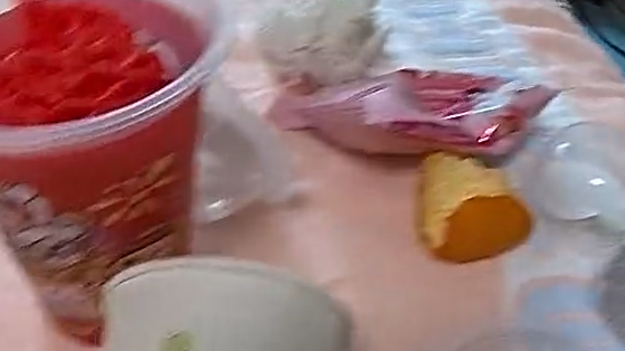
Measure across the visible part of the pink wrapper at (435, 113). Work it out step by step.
True span: about 12.1 cm
Opposite edges: (272, 106), (533, 118)
Apparent span = sqrt((533 - 272)^2 + (118 - 106)^2) = 261 px
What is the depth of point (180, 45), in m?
0.192
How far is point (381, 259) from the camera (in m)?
0.270
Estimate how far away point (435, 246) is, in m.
0.262
